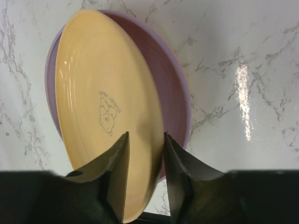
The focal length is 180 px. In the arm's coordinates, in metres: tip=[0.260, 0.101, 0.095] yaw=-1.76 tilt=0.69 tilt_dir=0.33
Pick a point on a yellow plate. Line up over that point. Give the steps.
Yellow plate: pixel (96, 93)
Going straight down, the gripper lands at: (172, 111)
Gap right in the image ≈ -0.081 m
Gap up in the image ≈ 0.024 m
Image right, in the arm's axes = (cos(yaw), sin(yaw)) = (cos(-1.76), sin(-1.76)) = (-0.188, -0.982)
Image up, in the arm's axes = (-sin(yaw), cos(yaw)) = (0.982, -0.188)
Move = gap right · image right + gap up · image up = -0.081 · (-0.188, -0.982) + 0.024 · (0.982, -0.188) = (0.039, 0.075) m
Target = tip + move = (0.260, 0.101) + (0.039, 0.075) = (0.299, 0.176) m
Length of the move = √(0.039² + 0.075²) = 0.085 m
Lined up to begin with (within 0.02 m)? 0.085 ≥ 0.02, so no
